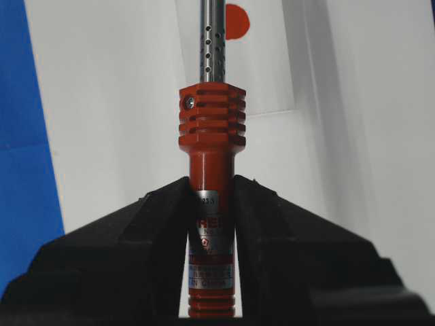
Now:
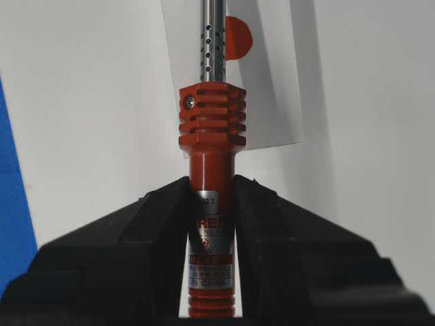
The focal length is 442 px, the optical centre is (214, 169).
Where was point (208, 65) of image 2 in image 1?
moved
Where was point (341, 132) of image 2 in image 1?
[326, 104]
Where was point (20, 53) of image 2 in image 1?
[52, 39]
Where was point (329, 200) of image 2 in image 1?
[317, 163]
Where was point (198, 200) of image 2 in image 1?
moved
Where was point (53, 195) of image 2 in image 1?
[76, 161]
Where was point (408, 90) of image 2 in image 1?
[382, 68]
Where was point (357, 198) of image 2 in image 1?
[341, 162]
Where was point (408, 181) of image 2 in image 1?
[385, 147]
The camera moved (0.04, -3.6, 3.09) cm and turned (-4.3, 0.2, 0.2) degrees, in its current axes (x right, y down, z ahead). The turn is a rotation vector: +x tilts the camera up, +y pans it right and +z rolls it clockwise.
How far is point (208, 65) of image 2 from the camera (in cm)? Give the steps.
Match in image 1: it moved, so can't triangulate
Depth ≈ 15.8 cm
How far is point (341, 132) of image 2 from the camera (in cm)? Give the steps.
Match in image 1: (326, 104)
Lens distortion: small
Corrected for the turn = (326, 104) rotated by (4.3, -0.2, -0.2) degrees = (326, 69)
Shift in y = 69 - 132 = -63 px
Pixels from centre = 69 - 169 = -100 px
Depth = (focal length · move down - pixels from centre · move ahead) / shift = (442 · (-3.6) - (-100) · 3.09) / (-63) = (-1591.2 - (-309)) / (-63) = -1282.2 / (-63) = 20.4 cm
